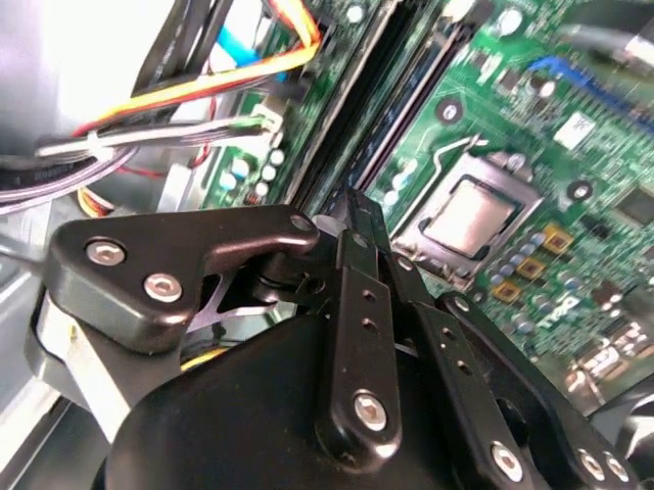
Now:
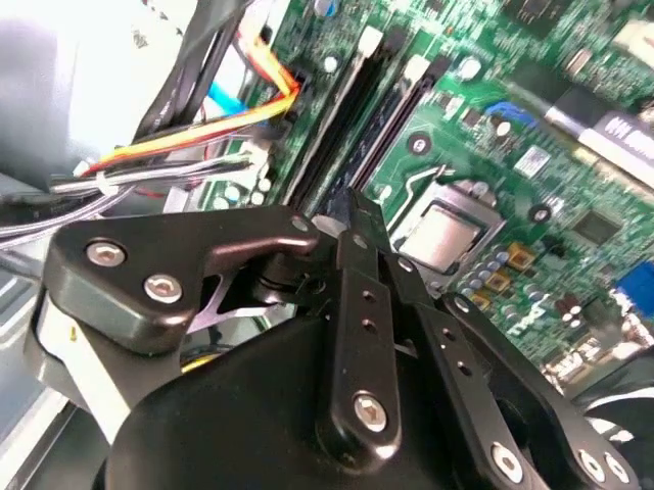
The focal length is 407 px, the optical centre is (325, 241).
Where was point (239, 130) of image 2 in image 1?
[255, 81]
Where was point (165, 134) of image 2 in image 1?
[168, 84]
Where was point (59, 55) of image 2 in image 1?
[48, 13]
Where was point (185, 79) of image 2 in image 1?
[193, 14]
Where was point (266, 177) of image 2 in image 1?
[279, 147]
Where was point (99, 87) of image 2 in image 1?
[93, 51]
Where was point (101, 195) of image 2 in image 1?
[94, 160]
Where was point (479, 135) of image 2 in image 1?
[517, 99]
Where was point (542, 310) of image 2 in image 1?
[576, 300]
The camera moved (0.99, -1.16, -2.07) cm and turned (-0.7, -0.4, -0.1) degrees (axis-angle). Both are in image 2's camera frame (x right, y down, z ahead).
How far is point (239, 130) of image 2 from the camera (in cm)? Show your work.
In image 1: (255, 81)
Lens distortion: small
Corrected for the turn = (255, 81) rotated by (0.7, 0.4, 0.1) degrees = (258, 75)
Disparity in y = 75 - 130 = -55 px
Pixels from centre = 75 - 241 = -166 px
Depth = (focal length * move down - pixels from centre * move ahead) / disparity = (407 * (-1.16) - (-166) * (-2.07)) / (-55) = (-472.12 - 343.62) / (-55) = -815.74 / (-55) = 14.8 cm
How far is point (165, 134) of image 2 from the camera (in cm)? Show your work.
In image 1: (168, 84)
Lens distortion: small
Corrected for the turn = (168, 84) rotated by (0.7, 0.4, 0.1) degrees = (171, 78)
Disparity in y = 78 - 134 = -56 px
Pixels from centre = 78 - 241 = -163 px
Depth = (focal length * move down - pixels from centre * move ahead) / disparity = (407 * (-1.16) - (-163) * (-2.07)) / (-56) = (-472.12 - 337.41) / (-56) = -809.53 / (-56) = 14.5 cm
